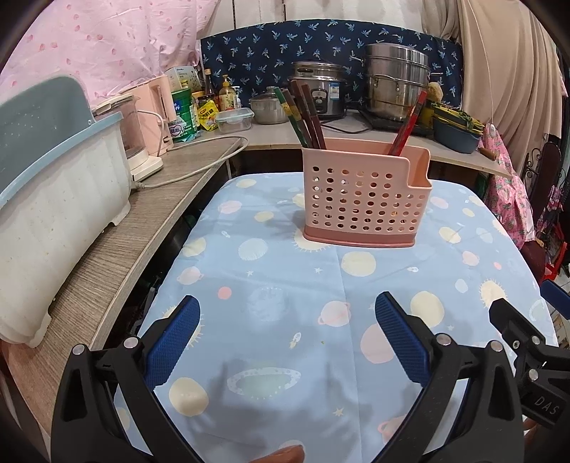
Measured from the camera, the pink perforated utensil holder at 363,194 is 26.9cm away.
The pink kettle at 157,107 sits 47.7cm from the camera.
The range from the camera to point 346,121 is 82.1cm.
